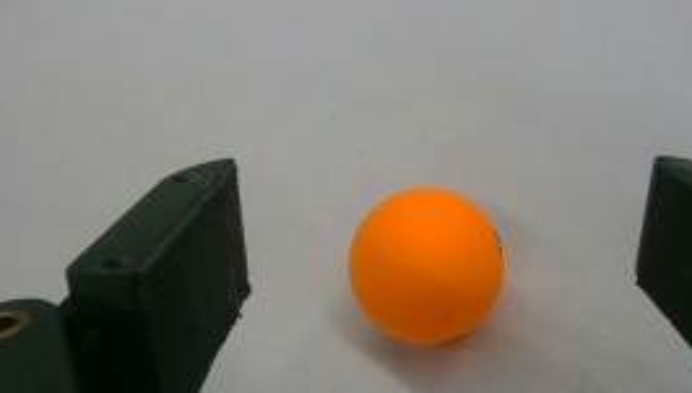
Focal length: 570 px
[INFO] the ball located at (427, 266) camera range: 13 centimetres
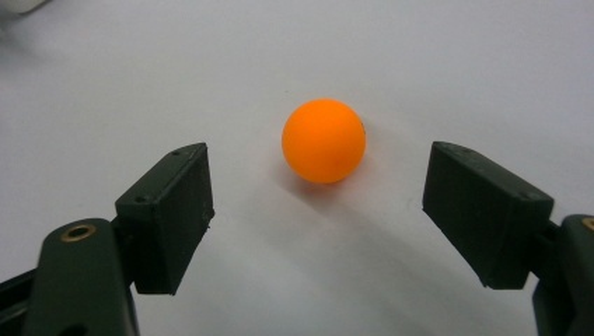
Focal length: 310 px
[INFO] the spot at (222, 79) camera range: 21 centimetres
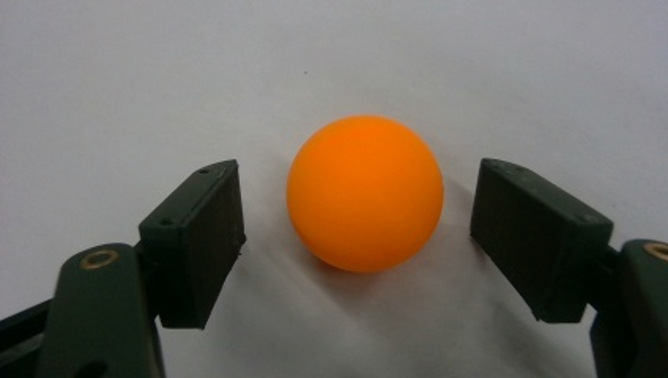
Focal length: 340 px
[INFO] the spot at (465, 210) camera range: 10 centimetres
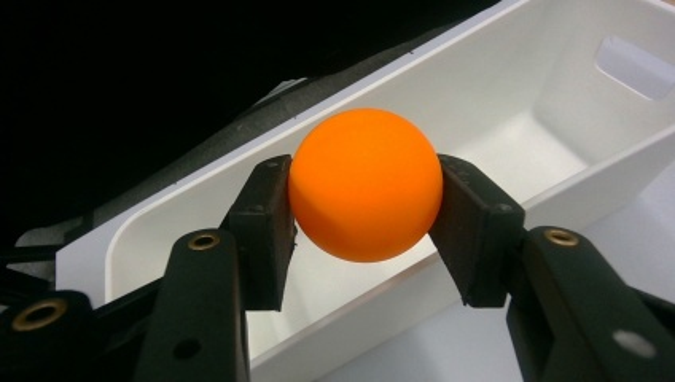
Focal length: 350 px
[INFO] the spot at (357, 53) camera range: 114 centimetres
